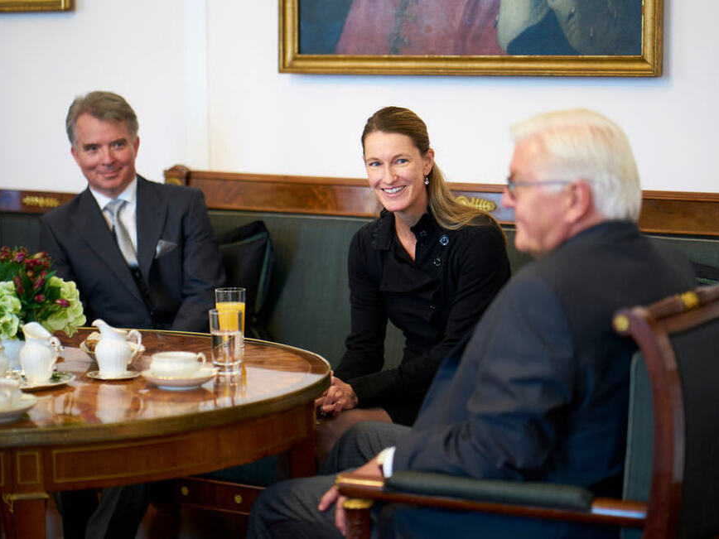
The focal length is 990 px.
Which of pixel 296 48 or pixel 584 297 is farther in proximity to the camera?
pixel 296 48

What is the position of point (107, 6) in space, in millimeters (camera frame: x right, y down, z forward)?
(-1201, -1254, 4707)

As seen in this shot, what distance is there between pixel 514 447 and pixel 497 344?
186 mm

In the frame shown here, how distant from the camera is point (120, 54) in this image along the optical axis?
15.4ft

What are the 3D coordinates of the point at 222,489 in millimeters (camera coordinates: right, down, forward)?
(-467, 750, 3365)

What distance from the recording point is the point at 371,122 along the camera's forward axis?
3254mm

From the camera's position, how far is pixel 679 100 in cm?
381

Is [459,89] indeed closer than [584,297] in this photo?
No

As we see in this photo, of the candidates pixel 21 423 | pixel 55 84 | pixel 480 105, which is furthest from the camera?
pixel 55 84

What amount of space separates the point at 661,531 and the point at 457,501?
0.36 m

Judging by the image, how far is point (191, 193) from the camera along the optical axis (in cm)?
391

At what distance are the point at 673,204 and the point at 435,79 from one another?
3.69 feet

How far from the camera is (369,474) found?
1925 mm

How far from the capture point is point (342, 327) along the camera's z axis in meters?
4.04

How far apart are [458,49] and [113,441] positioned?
2.52m

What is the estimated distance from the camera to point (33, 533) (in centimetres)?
214

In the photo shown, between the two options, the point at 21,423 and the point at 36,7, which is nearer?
the point at 21,423

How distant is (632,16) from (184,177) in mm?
2001

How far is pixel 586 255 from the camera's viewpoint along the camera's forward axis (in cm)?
180

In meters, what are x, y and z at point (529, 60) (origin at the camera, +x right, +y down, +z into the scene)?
(0.68, -0.83, 3.94)

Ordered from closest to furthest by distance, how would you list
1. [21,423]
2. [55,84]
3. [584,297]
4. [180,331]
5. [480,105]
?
[584,297], [21,423], [180,331], [480,105], [55,84]

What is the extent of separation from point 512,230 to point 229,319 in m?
1.54

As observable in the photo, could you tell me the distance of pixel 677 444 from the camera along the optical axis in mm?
1671
